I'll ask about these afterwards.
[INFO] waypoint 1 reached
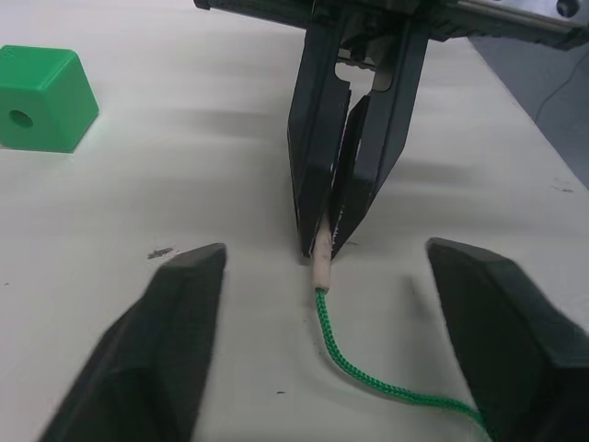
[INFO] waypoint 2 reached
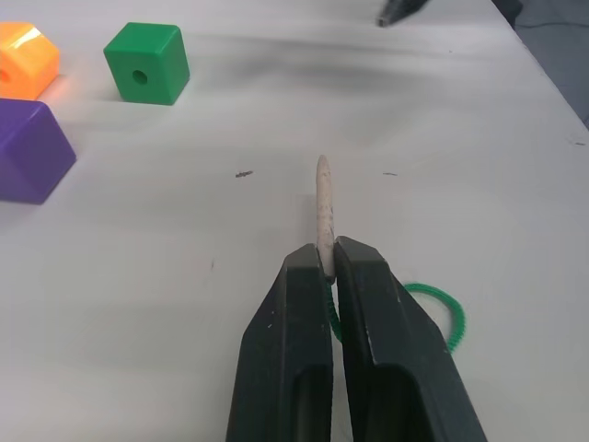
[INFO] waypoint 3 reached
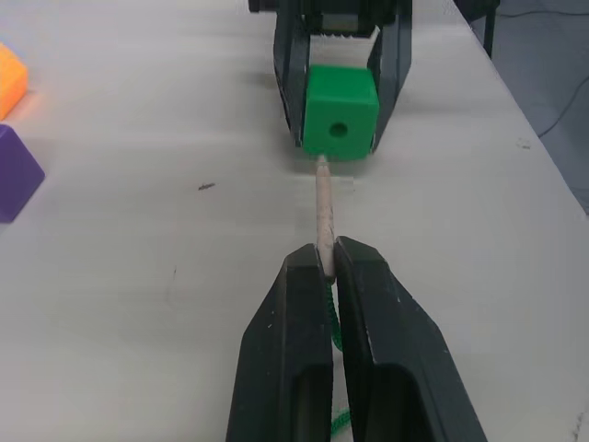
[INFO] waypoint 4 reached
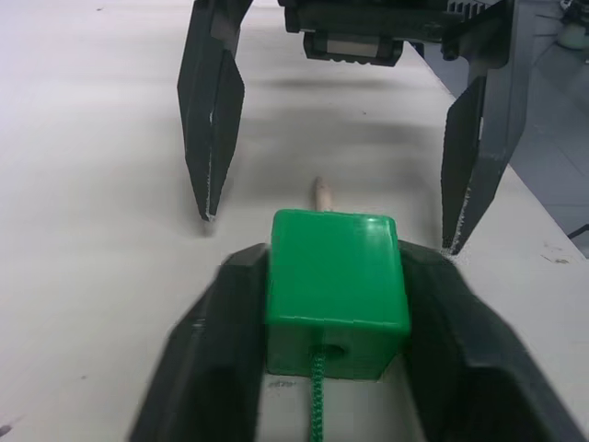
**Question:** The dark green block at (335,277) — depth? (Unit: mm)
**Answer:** 76

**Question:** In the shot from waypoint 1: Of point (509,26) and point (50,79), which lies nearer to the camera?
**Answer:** point (509,26)

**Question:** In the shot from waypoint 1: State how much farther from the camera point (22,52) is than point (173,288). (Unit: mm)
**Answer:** 72

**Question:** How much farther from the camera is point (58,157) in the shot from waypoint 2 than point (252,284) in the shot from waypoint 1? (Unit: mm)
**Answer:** 39

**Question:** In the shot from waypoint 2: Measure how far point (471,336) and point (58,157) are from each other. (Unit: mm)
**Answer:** 167

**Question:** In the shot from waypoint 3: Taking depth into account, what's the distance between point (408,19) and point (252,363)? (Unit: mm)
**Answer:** 155

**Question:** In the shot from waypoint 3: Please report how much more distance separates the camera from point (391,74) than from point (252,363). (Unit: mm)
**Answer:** 87

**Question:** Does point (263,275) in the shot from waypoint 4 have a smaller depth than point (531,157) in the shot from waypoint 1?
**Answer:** Yes

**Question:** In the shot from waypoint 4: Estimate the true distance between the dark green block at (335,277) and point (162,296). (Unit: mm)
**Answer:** 52

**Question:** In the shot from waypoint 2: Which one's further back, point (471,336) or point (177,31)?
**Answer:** point (177,31)

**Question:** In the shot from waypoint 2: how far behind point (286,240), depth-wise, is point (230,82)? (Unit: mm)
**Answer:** 71

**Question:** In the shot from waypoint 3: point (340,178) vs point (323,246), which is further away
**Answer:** point (340,178)

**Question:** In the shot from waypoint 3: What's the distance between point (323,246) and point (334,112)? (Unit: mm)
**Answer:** 65

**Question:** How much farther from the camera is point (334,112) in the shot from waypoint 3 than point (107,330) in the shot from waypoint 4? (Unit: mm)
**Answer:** 46

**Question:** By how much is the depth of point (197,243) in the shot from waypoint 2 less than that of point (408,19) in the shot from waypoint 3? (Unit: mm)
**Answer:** 24

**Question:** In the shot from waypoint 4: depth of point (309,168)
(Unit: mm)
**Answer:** 138

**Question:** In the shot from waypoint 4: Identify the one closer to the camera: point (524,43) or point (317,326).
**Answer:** point (317,326)

